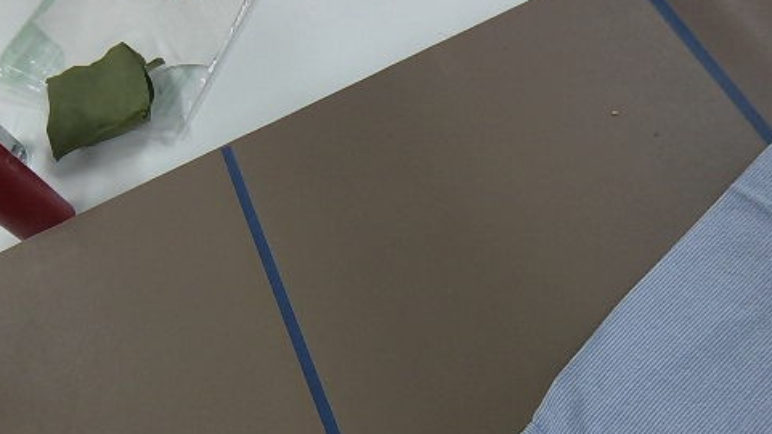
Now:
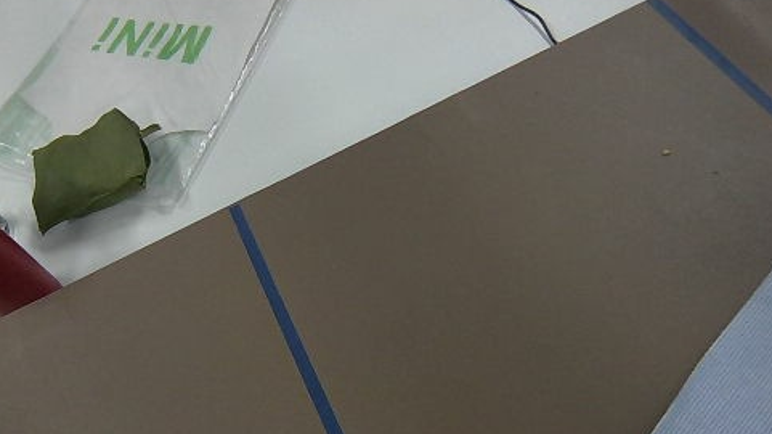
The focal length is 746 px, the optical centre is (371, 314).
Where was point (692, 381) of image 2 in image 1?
[607, 323]
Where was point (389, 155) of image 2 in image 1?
[366, 104]
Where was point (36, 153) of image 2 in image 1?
[49, 81]
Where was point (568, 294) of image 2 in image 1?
[511, 242]
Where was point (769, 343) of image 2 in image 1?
[677, 293]
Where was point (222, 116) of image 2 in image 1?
[222, 51]
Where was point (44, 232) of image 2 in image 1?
[58, 159]
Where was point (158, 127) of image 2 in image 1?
[162, 61]
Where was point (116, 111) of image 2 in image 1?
[123, 45]
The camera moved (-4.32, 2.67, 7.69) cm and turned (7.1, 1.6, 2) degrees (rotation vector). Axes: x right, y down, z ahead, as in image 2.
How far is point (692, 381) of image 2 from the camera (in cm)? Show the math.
Match in image 1: (607, 323)
Lens distortion: small
Without the rotation = (607, 323) rotated by (-7.1, -1.6, -2) degrees = (588, 408)
Disparity in x = 588 - 692 = -104 px
Pixels from centre = 588 - 371 = 217 px
Depth = (focal length * move right - pixels from centre * move ahead) / disparity = (746 * (-4.32) - 217 * 7.69) / (-104) = (-3222.72 - 1668.73) / (-104) = -4891.45 / (-104) = 47.0 cm
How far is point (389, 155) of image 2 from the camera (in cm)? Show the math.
Match in image 1: (366, 104)
Lens distortion: small
Without the rotation = (366, 104) rotated by (-7.1, -1.6, -2) degrees = (340, 201)
Disparity in x = 340 - 389 = -49 px
Pixels from centre = 340 - 371 = -31 px
Depth = (focal length * move right - pixels from centre * move ahead) / disparity = (746 * (-4.32) - (-31) * 7.69) / (-49) = (-3222.72 - (-238.39)) / (-49) = -2984.33 / (-49) = 60.9 cm
